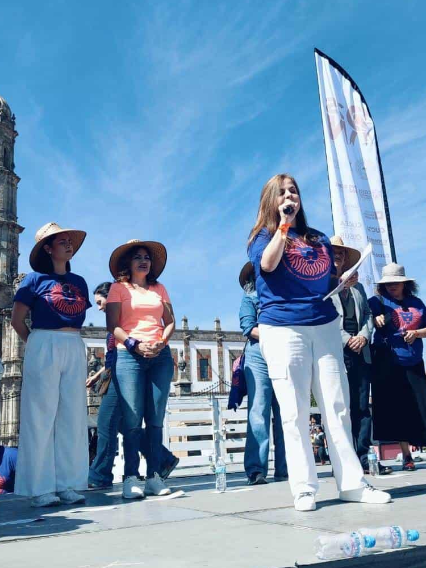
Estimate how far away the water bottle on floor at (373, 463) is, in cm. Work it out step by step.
Opposite edges: (370, 446), (375, 476)
Real span ~ 26.6 cm
Apparent span = sqrt((375 - 370)**2 + (476 - 446)**2) = 30 px
Focal length ~ 620 px
Depth = focal length * real span / apparent span = 620 * 26.6 / 30 = 549.7 cm
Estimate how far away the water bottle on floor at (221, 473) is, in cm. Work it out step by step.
Opposite edges: (219, 457), (221, 493)
Real span ~ 26.7 cm
Apparent span = sqrt((221 - 219)**2 + (493 - 457)**2) = 36 px
Depth = focal length * real span / apparent span = 620 * 26.7 / 36 = 459.8 cm
